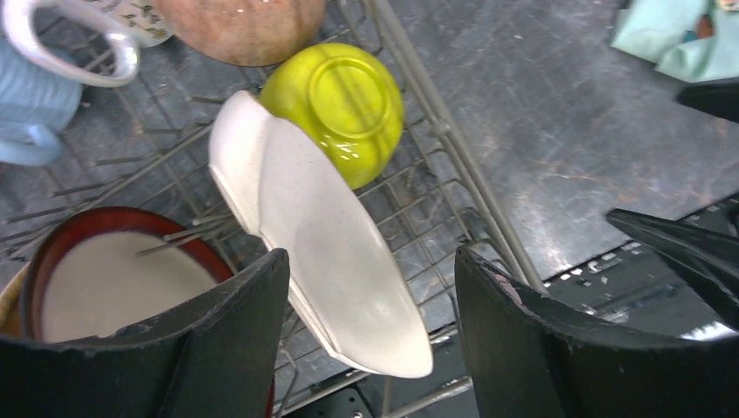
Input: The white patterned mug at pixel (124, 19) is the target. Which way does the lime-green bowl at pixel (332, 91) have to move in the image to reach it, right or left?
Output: left
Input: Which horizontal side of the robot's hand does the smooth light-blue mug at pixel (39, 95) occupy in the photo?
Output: left
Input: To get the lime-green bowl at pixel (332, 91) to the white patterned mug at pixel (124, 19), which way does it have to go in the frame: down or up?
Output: up
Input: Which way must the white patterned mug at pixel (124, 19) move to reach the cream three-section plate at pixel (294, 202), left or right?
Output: right
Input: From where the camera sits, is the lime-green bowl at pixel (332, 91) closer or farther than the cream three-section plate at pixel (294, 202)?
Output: farther
